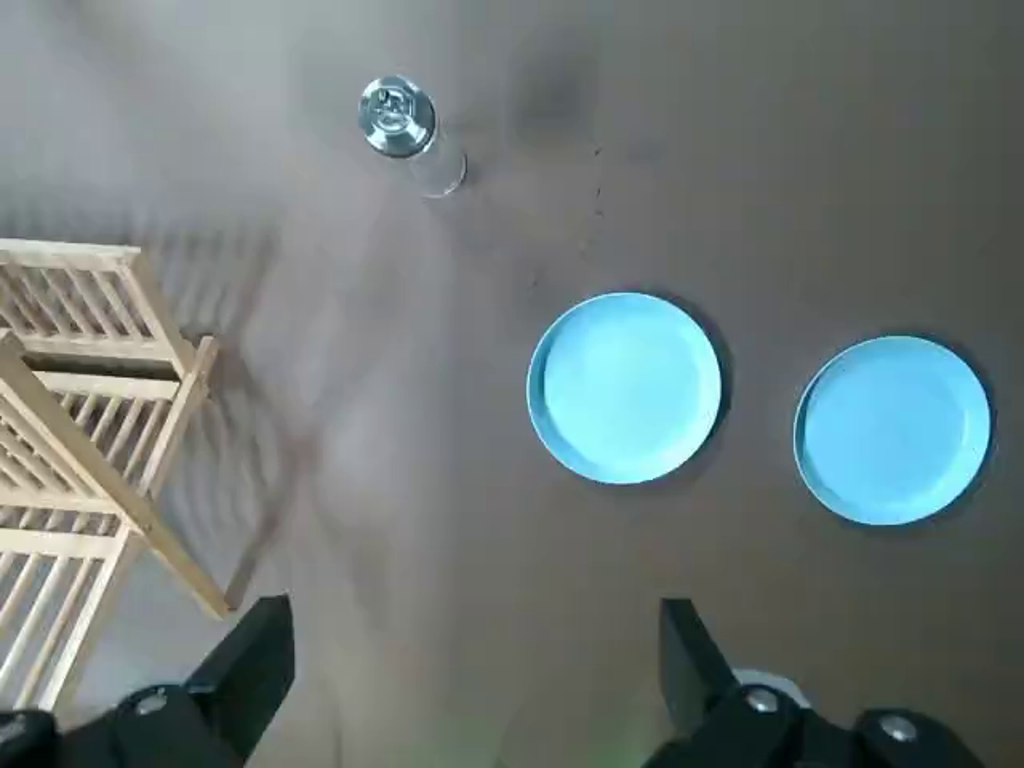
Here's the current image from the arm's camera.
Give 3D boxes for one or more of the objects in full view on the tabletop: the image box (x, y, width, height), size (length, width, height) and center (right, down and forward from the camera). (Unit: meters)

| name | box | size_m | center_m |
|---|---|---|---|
| clear glass shaker | [358, 75, 109, 123] | [0.056, 0.049, 0.172] | [-0.074, -0.190, 0.500] |

